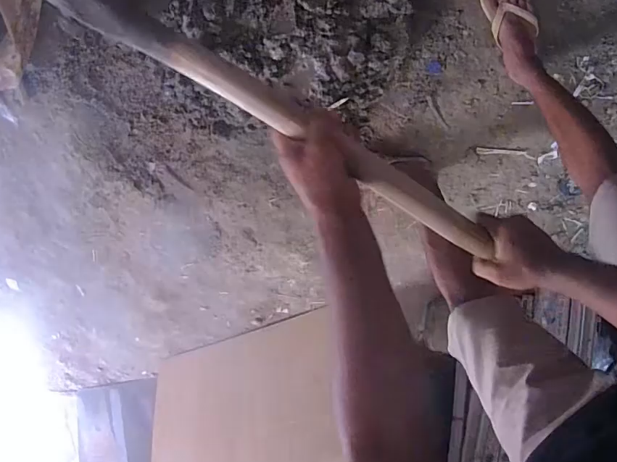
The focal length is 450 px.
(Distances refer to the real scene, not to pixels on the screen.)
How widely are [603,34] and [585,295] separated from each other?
0.775 metres

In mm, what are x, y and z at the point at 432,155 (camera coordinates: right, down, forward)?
(305, -186, 1065)

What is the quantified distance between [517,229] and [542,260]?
4.7cm

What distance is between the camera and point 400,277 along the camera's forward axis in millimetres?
1336

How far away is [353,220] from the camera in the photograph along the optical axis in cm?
44.5

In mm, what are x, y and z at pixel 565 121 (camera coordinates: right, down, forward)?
(470, -192, 702)

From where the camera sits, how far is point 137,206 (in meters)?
1.217

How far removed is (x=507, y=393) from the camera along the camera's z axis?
60.1 cm

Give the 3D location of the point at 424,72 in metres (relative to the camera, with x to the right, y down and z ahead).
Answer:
(0.259, -0.357, 0.937)

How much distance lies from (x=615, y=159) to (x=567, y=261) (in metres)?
0.350

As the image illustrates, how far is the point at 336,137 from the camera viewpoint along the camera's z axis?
1.471 ft

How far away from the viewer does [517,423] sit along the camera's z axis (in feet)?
1.861

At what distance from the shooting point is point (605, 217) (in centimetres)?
58.0

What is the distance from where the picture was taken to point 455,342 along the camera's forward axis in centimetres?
75.6

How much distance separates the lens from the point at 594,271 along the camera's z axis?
0.411 m
